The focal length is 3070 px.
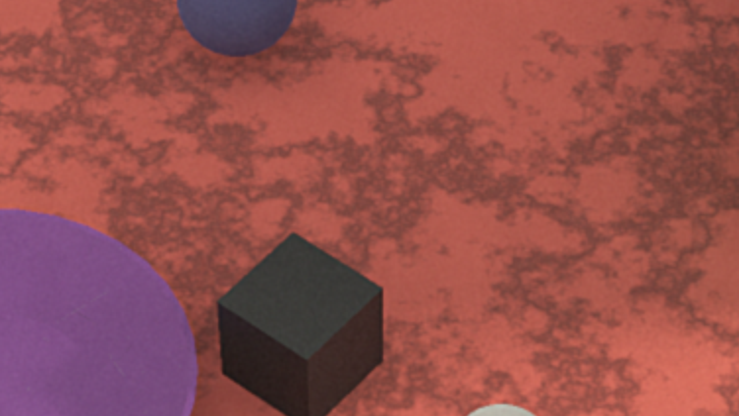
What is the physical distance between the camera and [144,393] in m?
1.192

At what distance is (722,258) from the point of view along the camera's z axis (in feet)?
4.105

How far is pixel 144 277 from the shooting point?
3.989 ft

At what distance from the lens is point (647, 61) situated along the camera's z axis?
1.324 meters

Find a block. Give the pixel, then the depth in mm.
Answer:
(301, 330), 1169 mm

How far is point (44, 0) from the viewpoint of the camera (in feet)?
4.432
